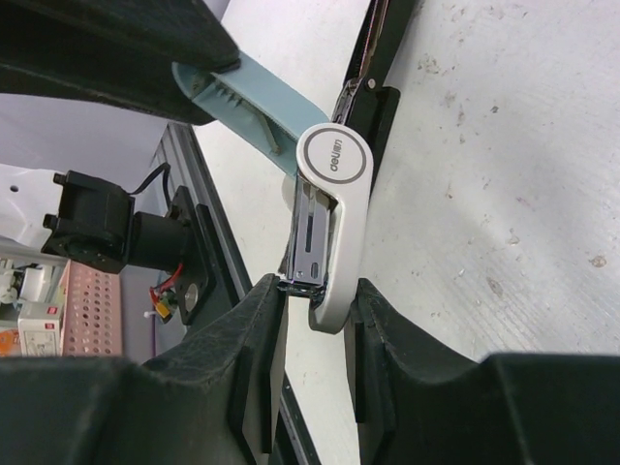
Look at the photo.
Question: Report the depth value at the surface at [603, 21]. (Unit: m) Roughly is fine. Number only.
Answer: 0.18

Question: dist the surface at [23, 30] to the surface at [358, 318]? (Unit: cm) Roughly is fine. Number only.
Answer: 15

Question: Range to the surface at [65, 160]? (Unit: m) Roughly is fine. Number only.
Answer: 0.69

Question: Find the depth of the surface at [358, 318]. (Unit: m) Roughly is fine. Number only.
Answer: 0.11

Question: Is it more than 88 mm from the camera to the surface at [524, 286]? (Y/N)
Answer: Y

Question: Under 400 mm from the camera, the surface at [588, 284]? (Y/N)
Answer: Y

